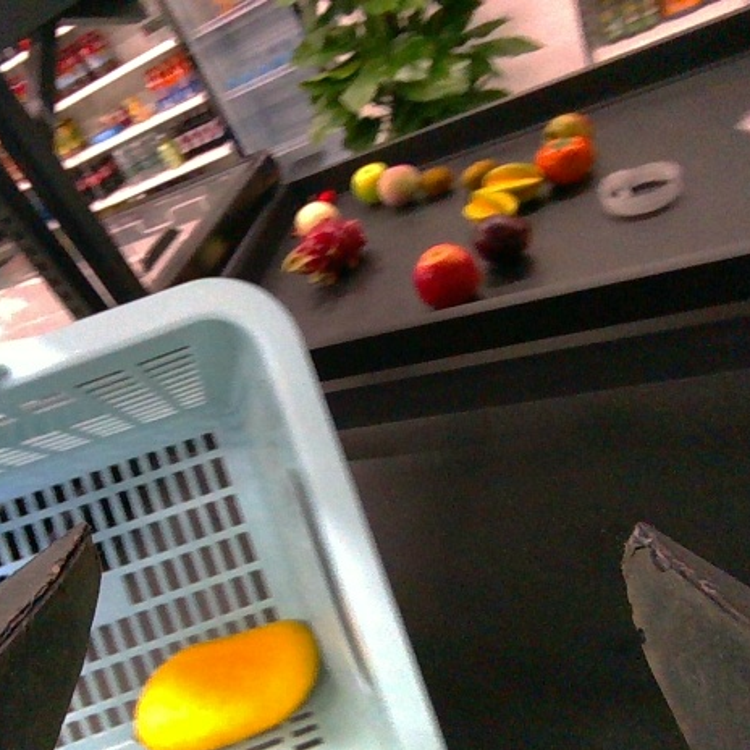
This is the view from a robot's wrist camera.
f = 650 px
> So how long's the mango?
121 mm.
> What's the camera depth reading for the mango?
387 mm.
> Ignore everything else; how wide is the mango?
61 mm.
